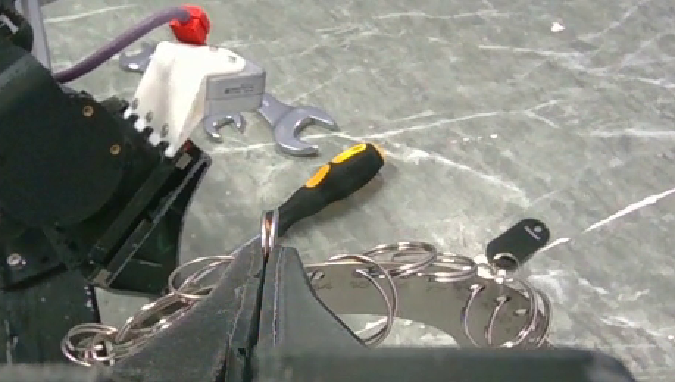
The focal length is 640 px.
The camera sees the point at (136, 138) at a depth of 12 inches.
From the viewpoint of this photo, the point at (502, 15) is 23 inches away.
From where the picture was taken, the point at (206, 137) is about 21 inches away.
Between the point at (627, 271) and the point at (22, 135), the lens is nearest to the point at (22, 135).
